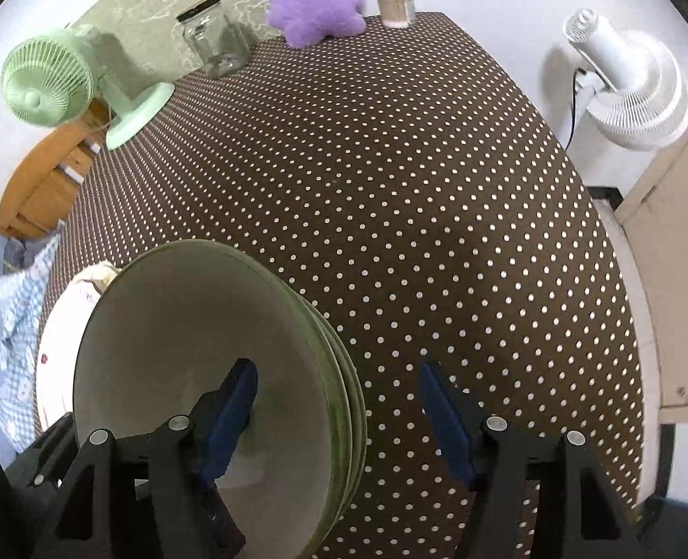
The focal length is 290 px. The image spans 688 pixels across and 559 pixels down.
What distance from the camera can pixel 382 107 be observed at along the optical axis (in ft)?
0.803

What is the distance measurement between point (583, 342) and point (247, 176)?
11.64 inches

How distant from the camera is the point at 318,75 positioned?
29.2 cm

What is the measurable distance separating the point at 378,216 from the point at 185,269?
13.8 cm

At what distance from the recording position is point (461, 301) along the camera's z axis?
0.554 ft

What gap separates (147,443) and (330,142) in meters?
0.248

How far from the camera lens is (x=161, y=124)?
34.8cm

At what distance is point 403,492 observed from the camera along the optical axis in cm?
13.4

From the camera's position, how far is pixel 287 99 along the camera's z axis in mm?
283

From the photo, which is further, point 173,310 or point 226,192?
point 226,192

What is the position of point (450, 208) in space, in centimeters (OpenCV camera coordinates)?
(7.4, -5.0, 19.2)

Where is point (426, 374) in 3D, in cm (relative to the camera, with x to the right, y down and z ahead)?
(3.1, 3.6, 10.3)

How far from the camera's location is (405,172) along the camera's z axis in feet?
0.691

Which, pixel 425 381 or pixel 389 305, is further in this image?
pixel 389 305

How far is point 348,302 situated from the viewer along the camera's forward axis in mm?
183

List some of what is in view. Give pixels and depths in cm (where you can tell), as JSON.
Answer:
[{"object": "bowls", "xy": [187, 358], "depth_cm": 11.5}, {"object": "plates", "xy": [59, 343]}]

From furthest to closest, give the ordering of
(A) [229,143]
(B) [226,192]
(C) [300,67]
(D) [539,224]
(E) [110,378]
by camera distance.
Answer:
(C) [300,67] → (A) [229,143] → (B) [226,192] → (D) [539,224] → (E) [110,378]

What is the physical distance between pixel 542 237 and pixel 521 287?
0.044 meters
